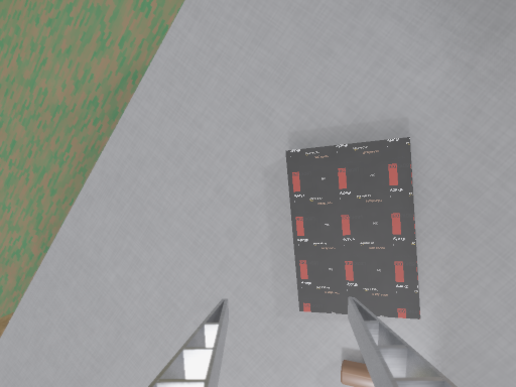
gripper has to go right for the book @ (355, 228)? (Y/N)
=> Y
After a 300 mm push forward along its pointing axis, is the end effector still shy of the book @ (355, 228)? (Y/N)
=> N
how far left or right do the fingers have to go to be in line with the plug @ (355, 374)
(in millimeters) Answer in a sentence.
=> The horizontal offset in the image from the tool tip to the plug @ (355, 374) is 95 mm to the right.
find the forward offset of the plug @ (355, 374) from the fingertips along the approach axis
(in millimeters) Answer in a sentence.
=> The along-axis distance from the fingertips to the plug @ (355, 374) works out to 180 mm.
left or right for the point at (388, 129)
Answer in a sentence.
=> To grasp the point at (388, 129), the jaws have to slide right.
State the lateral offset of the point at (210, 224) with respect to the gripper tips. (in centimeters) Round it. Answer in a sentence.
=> Measured left/right from the fingertips, the point at (210, 224) sits 9 cm to the left.
